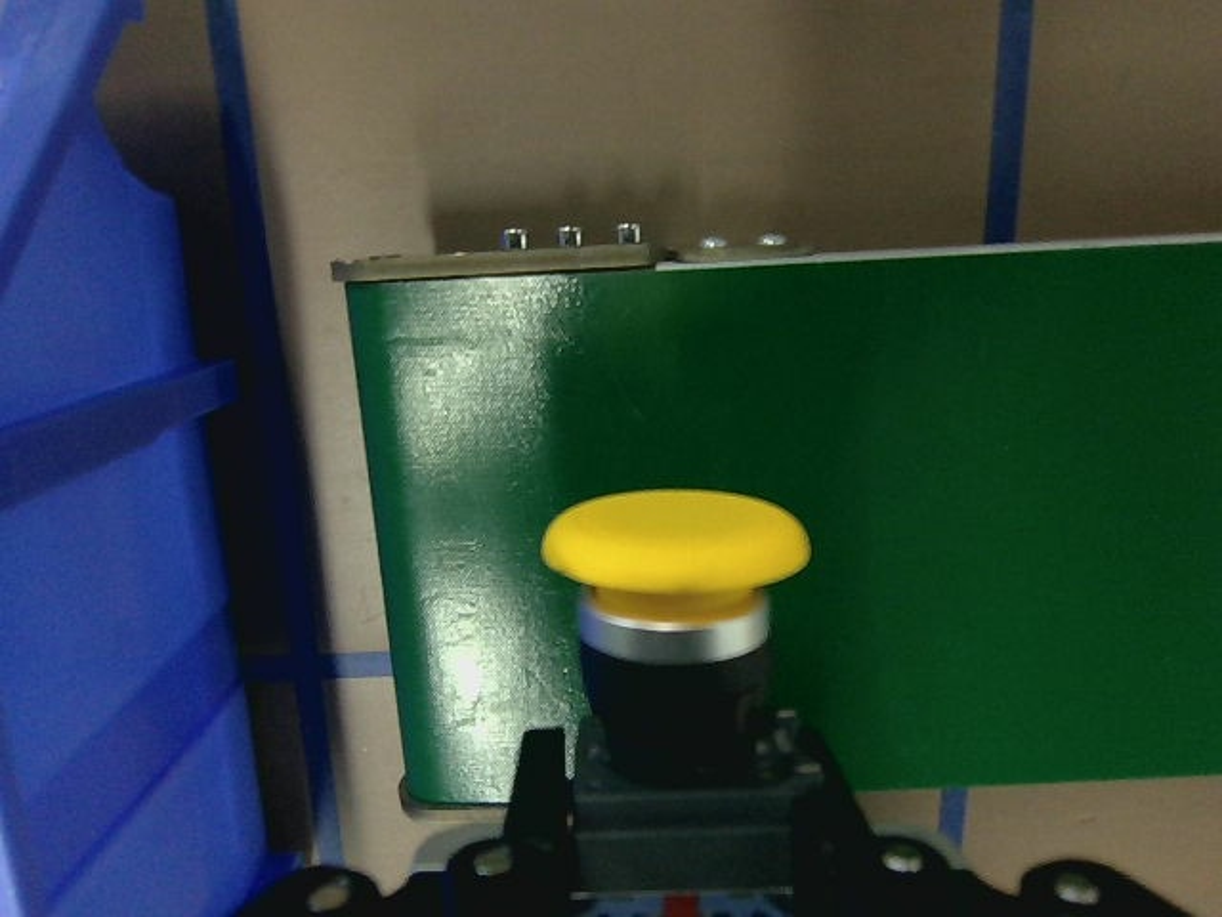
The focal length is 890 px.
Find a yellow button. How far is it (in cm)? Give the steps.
Location: (659, 543)
Opposite edges: (543, 542), (808, 542)
Span in pixels = 808 − 543 = 265 px
Real span ≈ 4.6 cm
Distance = focal length × real span / span in pixels = 890 × 4.6 / 265 = 15.4 cm
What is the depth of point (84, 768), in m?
0.236
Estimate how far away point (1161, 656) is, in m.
0.262
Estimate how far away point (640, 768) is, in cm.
13.7
